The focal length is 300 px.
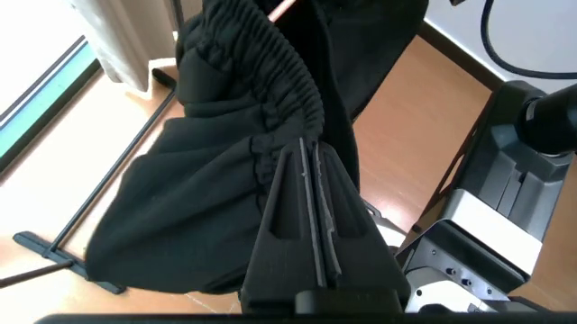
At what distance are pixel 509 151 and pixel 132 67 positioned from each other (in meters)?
1.062

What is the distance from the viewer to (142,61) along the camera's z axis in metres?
1.057

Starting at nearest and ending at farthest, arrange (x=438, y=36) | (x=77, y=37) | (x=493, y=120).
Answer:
(x=493, y=120) < (x=77, y=37) < (x=438, y=36)

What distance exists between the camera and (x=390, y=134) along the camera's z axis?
136.6 centimetres

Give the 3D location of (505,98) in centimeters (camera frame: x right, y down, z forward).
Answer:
(33.5, -9.7, 44.4)

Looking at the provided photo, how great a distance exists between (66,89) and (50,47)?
17.8 cm

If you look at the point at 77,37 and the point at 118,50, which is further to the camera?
the point at 77,37

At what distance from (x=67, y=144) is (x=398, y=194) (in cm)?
136.1

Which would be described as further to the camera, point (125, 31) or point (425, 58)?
point (425, 58)

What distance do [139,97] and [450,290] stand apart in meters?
1.219

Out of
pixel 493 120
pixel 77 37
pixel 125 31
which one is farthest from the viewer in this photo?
pixel 77 37

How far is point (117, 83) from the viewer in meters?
1.132

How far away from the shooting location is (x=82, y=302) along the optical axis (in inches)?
38.91

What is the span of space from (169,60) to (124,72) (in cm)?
19.9

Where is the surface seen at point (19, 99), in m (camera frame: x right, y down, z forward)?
(-0.966, -0.227, 1.055)

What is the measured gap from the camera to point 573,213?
4.888 ft

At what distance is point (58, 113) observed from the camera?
1114 mm

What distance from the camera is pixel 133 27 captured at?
899mm

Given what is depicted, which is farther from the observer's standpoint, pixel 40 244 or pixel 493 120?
pixel 40 244

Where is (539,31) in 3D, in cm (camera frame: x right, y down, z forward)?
(105.6, -54.7, 121.3)

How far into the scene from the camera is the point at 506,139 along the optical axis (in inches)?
16.73

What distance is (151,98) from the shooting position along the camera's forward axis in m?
1.192

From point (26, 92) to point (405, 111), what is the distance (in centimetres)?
155.8
